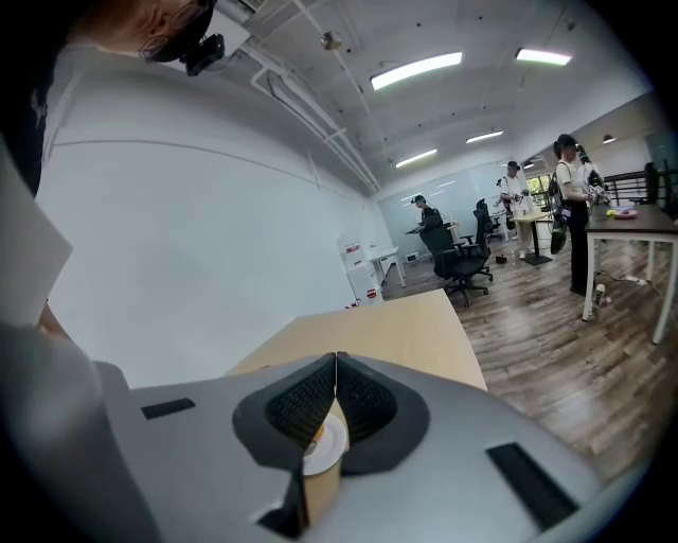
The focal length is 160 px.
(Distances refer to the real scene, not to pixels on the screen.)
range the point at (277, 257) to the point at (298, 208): 64 centimeters
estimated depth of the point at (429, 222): 186 centimeters
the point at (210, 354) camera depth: 58 centimeters
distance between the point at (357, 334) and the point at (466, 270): 156 centimeters
